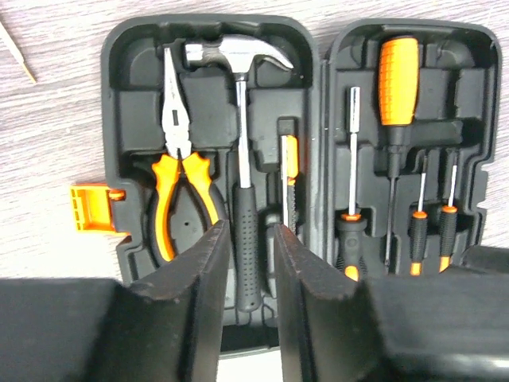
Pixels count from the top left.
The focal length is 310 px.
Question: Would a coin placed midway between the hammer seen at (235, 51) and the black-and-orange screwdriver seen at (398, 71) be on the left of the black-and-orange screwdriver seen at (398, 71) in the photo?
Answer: yes

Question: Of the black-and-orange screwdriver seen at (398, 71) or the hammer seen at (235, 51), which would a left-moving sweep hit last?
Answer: the hammer

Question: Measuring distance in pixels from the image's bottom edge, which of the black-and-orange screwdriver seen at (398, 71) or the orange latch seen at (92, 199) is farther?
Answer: the black-and-orange screwdriver

